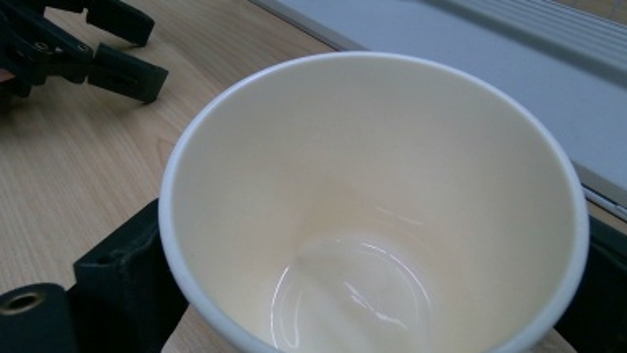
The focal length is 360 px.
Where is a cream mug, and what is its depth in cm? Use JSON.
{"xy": [373, 216], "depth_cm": 13.3}
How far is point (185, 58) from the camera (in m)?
0.265
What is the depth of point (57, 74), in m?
0.183
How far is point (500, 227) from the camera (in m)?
0.090
